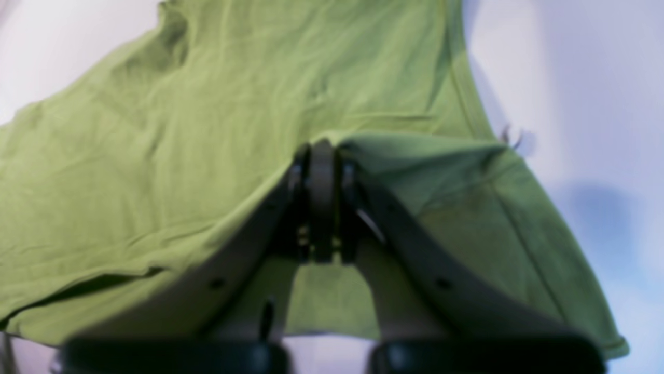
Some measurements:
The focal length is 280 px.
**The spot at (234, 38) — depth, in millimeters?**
The camera is 228 millimeters from the spot at (234, 38).

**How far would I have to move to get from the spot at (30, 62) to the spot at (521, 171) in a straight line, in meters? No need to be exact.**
Looks like 0.55 meters.

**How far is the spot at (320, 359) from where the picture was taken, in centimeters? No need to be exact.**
Around 18 centimeters.

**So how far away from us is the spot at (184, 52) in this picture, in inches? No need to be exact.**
Close to 10 inches.

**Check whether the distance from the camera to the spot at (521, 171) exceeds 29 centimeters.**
No.

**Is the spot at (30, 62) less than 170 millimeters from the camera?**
No.

